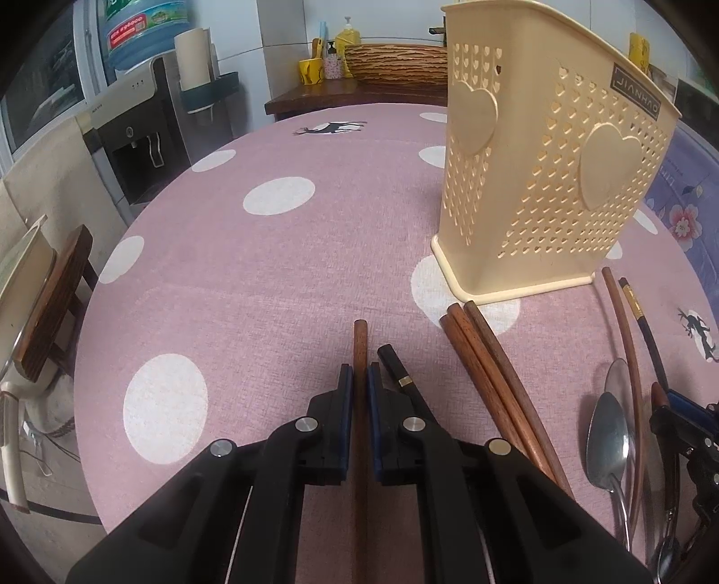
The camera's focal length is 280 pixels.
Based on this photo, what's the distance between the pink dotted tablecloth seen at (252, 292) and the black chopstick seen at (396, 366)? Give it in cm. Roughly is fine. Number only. 10
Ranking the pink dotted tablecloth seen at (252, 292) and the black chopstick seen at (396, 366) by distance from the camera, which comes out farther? pink dotted tablecloth
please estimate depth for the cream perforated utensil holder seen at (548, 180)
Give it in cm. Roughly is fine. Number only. 9
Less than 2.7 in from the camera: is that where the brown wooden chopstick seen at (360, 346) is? No
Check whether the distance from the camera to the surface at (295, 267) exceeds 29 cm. No
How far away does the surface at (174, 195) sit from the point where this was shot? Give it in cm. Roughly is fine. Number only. 27
